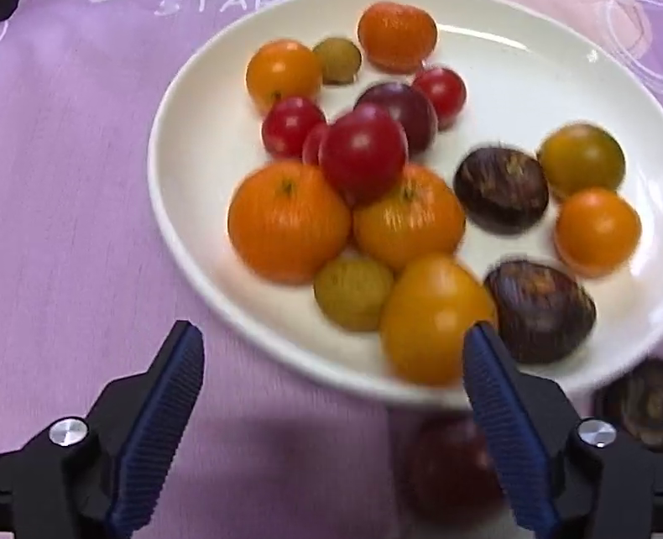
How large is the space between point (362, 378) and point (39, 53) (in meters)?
0.296

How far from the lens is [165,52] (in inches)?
11.01

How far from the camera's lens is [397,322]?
15.2 centimetres

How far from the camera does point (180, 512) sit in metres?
0.159

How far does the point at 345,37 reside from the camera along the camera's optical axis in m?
0.253

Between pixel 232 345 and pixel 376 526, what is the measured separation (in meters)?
0.085

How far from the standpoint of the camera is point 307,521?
0.525 feet

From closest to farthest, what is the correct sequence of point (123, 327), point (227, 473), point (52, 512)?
point (52, 512)
point (227, 473)
point (123, 327)

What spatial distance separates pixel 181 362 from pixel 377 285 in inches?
3.17

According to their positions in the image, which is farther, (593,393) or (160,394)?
(593,393)

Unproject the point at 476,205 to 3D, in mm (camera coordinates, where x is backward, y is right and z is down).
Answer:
(-205, 59, -26)

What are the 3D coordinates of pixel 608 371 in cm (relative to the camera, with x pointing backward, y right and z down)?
(-15.0, 9.0, 3.6)

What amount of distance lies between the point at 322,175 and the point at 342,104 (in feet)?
0.293

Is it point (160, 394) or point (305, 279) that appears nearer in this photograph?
point (160, 394)

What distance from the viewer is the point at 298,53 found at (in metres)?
0.227

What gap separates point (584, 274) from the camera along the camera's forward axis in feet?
0.643

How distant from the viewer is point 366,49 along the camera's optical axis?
0.858 feet

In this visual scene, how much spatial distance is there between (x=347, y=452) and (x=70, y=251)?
0.475 ft

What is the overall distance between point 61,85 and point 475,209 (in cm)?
24.4

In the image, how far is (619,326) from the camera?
178 millimetres

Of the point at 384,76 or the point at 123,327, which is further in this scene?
the point at 384,76

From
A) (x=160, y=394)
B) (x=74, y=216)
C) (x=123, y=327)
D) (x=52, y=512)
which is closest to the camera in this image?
(x=52, y=512)

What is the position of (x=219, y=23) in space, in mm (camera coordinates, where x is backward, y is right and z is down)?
(-294, -72, -154)
